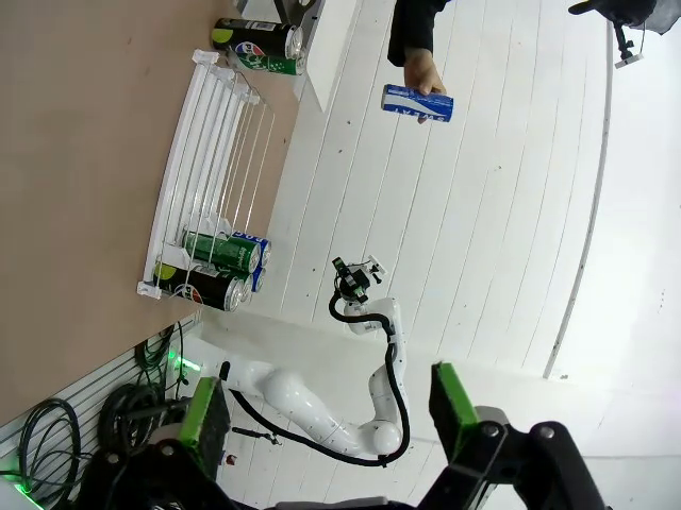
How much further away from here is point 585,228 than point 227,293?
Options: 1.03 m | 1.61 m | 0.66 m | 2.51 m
1.61 m
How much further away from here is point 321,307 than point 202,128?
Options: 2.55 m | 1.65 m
1.65 m
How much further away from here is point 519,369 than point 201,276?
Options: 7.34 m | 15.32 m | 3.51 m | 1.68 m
1.68 m
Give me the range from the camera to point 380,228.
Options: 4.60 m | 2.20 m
2.20 m
